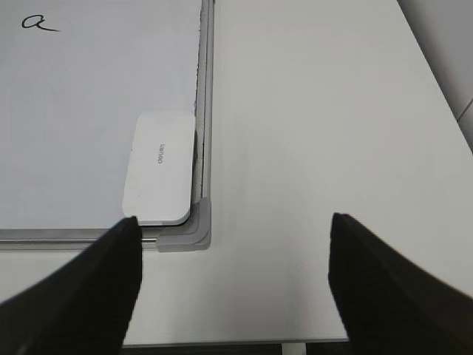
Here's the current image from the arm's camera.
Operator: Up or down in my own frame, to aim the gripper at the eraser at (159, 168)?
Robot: down
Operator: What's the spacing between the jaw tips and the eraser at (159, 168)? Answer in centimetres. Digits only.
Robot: 23.3
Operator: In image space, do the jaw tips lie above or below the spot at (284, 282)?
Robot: above
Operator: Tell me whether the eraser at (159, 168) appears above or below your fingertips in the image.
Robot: above
